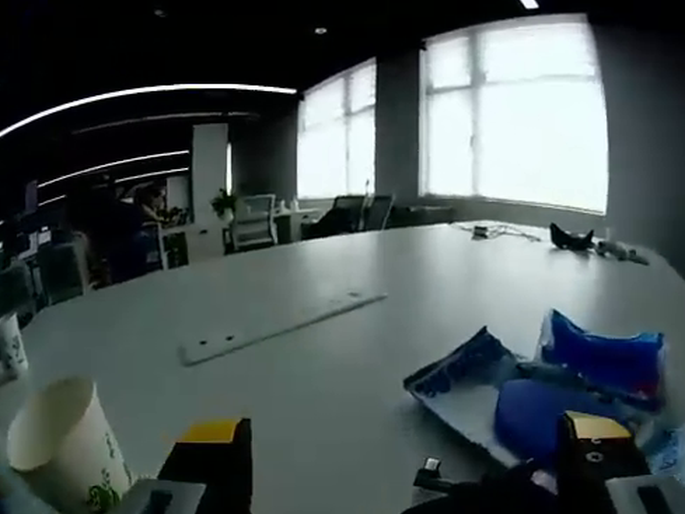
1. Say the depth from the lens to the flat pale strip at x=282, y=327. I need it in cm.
About 34.9 cm from the camera.
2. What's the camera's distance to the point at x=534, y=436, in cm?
Depth: 12.5 cm.
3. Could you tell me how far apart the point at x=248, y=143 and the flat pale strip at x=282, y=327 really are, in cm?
Somewhere around 613.7 cm.
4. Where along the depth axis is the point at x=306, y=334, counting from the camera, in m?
Around 0.328 m.
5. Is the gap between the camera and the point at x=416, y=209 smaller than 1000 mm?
no
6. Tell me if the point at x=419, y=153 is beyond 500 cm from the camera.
no
